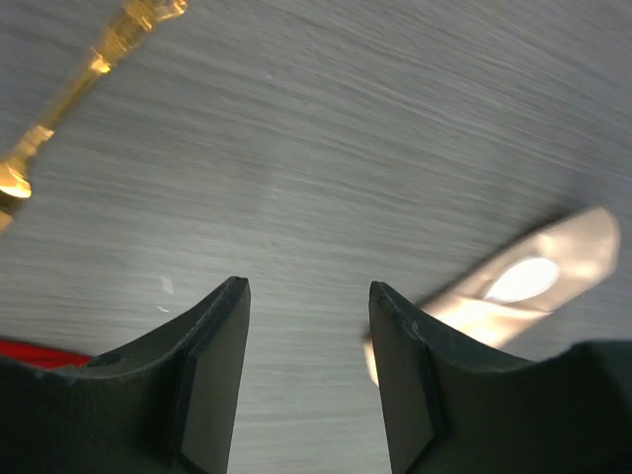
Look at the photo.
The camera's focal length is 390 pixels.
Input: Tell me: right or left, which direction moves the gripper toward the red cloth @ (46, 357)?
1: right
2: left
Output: 2
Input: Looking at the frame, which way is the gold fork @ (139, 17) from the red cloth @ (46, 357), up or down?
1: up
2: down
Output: 1
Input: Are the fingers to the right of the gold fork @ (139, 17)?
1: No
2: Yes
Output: 2
